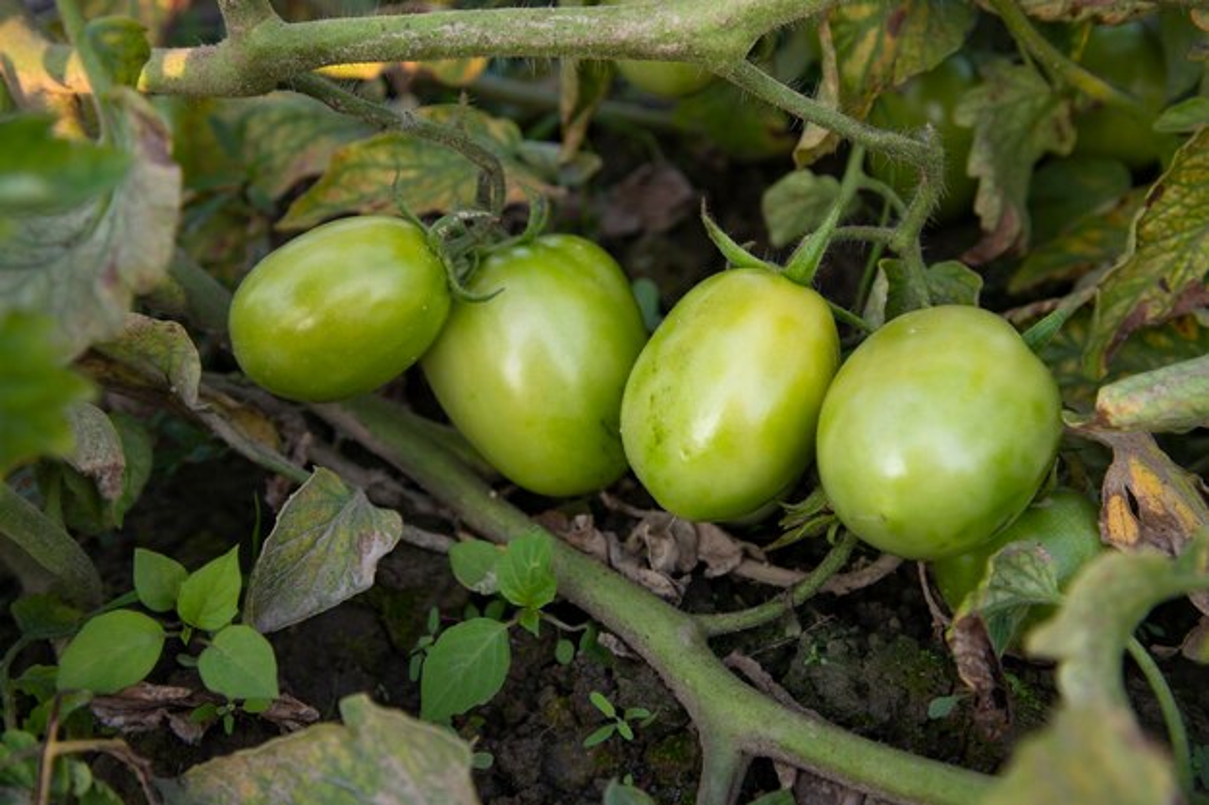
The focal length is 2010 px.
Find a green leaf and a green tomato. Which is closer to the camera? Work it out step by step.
Green leaf: pixel (414, 172), depth ~ 61.2 cm
Green tomato: pixel (541, 363), depth ~ 52.1 cm
Depths: 52.1 < 61.2
Closer: green tomato
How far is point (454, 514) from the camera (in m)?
0.56
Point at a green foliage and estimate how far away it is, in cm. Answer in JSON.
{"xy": [111, 653], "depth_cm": 46.6}
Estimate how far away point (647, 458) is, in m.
0.49
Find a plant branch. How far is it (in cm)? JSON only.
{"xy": [783, 601], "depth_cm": 51.3}
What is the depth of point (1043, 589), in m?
0.46
